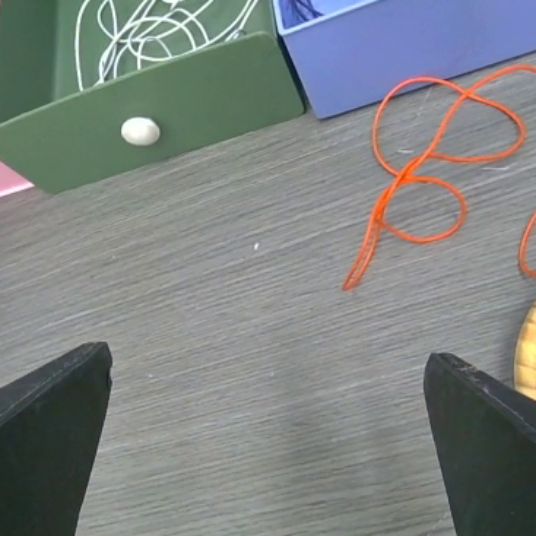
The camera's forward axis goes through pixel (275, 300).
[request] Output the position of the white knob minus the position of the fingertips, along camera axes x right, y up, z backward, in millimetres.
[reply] [-72, 113, -172]
